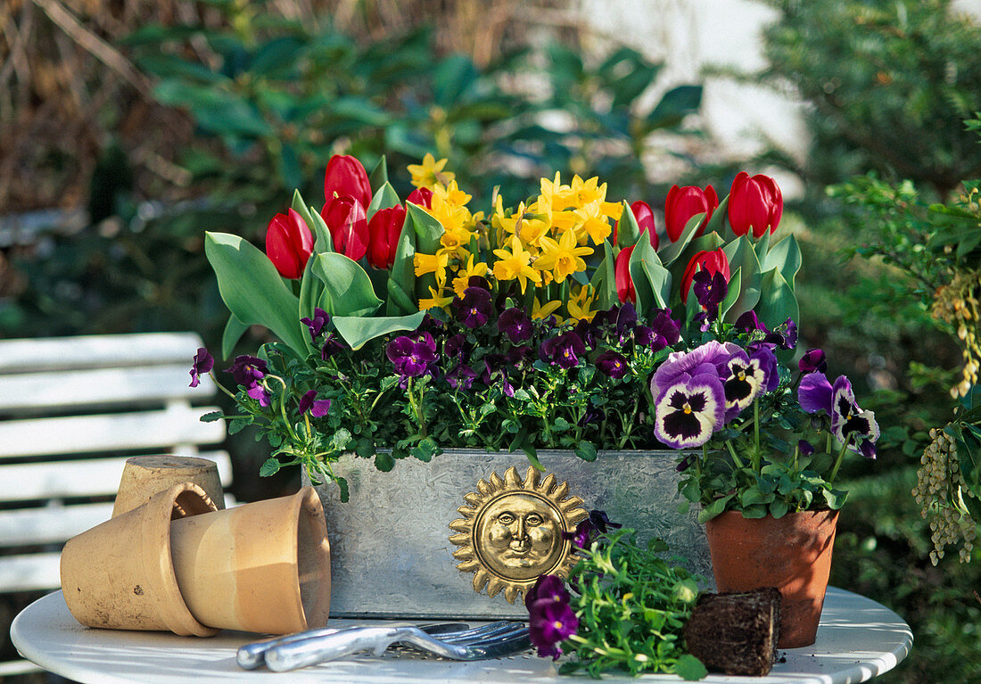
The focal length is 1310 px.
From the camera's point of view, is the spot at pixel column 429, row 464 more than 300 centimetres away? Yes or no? No
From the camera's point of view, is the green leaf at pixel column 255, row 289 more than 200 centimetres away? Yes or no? No
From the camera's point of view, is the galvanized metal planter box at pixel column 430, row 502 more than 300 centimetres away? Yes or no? No
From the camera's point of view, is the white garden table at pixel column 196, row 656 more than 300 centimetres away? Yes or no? No
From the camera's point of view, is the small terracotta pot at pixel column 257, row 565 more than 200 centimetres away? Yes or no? No
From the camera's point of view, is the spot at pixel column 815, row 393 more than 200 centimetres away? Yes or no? No
